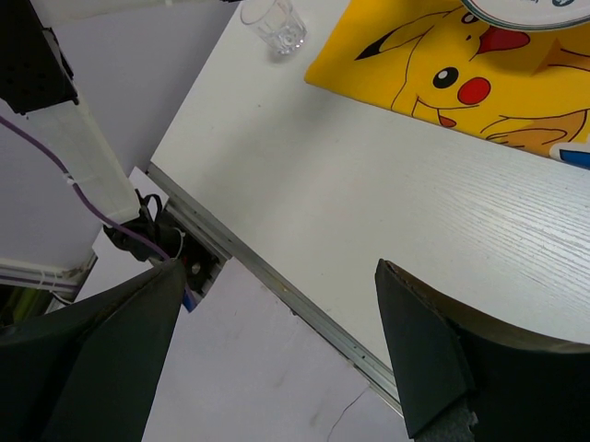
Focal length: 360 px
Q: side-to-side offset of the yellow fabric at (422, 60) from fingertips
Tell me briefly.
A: Probably 0.171 m right.
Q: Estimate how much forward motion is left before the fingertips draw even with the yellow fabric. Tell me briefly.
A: About 0.386 m along the axis.
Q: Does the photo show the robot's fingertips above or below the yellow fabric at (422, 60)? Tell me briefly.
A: The robot's fingertips appear below the yellow fabric at (422, 60) in the photo.
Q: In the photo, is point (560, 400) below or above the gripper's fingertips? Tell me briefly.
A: In the photo, point (560, 400) is below the gripper's fingertips.
